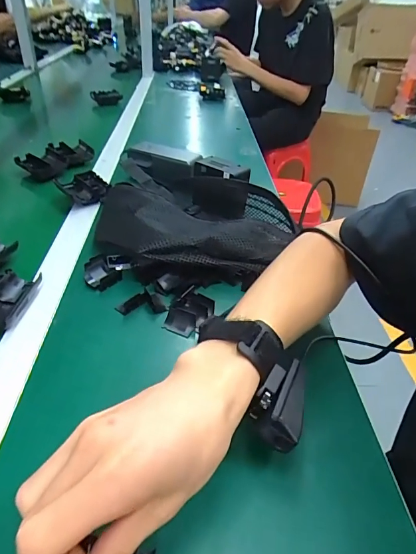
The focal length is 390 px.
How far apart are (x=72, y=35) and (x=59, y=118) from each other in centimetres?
71.9

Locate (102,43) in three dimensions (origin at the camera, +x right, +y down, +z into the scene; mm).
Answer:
(-555, -1230, 2060)

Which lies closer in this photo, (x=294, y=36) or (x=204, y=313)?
(x=204, y=313)

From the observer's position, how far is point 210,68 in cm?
141.1

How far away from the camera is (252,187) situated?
545 millimetres

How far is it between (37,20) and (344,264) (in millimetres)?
2423

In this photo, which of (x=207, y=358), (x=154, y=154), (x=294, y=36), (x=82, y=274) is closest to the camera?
(x=207, y=358)

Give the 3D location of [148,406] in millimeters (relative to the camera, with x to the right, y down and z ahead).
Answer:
(-34, 73, 221)

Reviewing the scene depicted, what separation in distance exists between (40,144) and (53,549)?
1.726m

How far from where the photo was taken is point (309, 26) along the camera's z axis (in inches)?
69.21

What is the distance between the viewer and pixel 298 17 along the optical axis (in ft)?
5.543

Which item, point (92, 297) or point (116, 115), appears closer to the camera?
point (92, 297)

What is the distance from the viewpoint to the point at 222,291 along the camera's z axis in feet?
1.518

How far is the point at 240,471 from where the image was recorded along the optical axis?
0.281 meters

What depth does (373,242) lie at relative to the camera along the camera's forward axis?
0.314m

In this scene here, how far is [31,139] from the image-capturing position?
160.9 centimetres

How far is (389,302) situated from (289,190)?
3.514 feet

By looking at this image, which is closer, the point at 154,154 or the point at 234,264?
the point at 234,264

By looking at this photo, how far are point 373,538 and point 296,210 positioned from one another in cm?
107.9

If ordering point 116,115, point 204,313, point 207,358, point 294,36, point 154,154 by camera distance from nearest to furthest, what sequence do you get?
point 207,358
point 204,313
point 154,154
point 116,115
point 294,36

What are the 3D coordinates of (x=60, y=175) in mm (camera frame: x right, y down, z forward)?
(-269, -185, 712)

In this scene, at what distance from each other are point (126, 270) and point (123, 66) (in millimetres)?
1339

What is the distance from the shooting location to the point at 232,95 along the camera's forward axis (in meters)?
1.231
